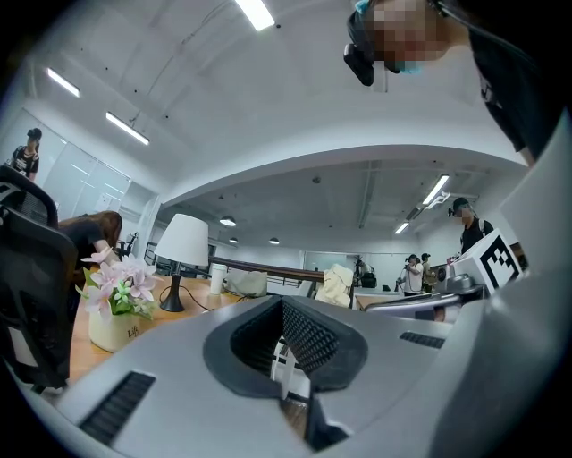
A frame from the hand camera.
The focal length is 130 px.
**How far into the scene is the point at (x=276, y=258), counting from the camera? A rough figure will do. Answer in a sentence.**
The point at (x=276, y=258) is at a depth of 5.9 metres.

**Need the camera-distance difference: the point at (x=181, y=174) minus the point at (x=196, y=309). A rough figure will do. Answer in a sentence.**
Relative to the point at (x=196, y=309), the point at (x=181, y=174) is further back by 2.5 metres.

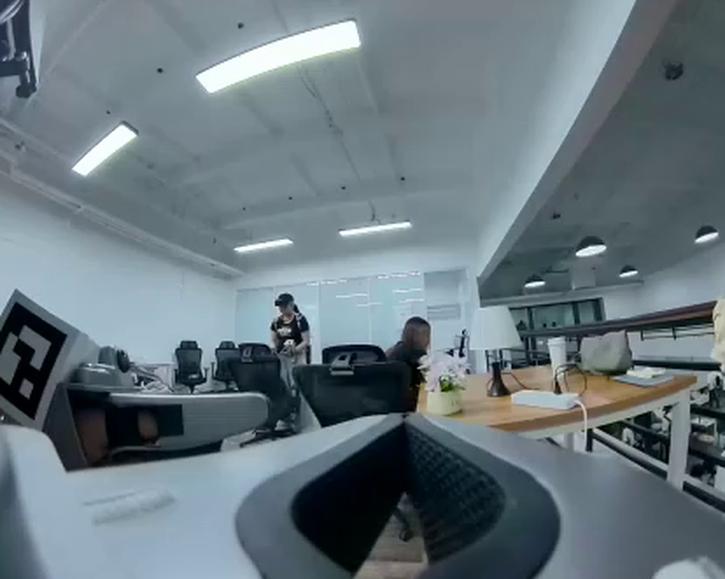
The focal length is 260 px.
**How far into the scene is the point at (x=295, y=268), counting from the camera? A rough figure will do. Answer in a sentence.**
The point at (x=295, y=268) is at a depth of 5.7 metres.

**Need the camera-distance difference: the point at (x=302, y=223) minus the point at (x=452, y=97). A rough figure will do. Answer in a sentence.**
Relative to the point at (x=452, y=97), the point at (x=302, y=223) is further back by 2.8 metres.

